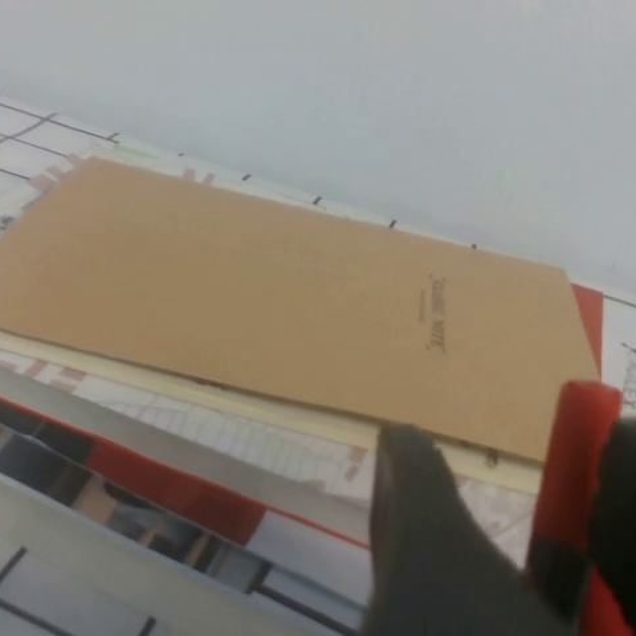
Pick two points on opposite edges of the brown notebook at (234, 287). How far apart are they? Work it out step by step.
Physical size ≈ 20.9 cm
Edge pixels: (8, 230), (592, 379)
Apparent size = √((592 - 8)² + (379 - 230)²) = 603 px
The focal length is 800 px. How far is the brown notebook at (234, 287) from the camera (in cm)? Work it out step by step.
Distance from the camera = focal length · physical size / apparent size = 800 · 20.9 / 603 = 27.7 cm
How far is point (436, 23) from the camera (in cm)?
40.5
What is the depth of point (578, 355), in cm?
28.3
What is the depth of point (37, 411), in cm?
24.4
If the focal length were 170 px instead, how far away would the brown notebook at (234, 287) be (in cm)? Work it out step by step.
Distance from the camera = focal length · physical size / apparent size = 170 · 20.9 / 603 = 5.9 cm
